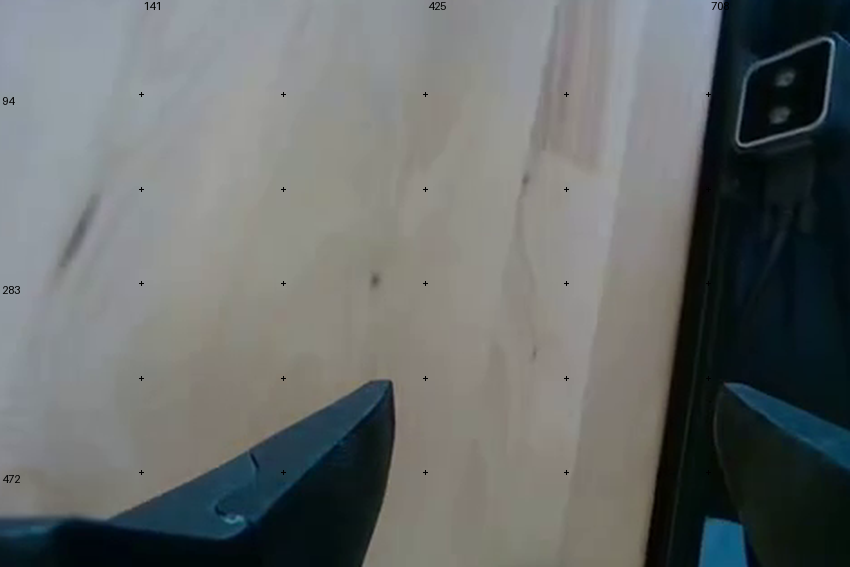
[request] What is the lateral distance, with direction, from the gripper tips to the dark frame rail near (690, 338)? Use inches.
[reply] 3in to the right.
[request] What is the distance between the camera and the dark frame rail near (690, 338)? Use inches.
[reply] 11in.
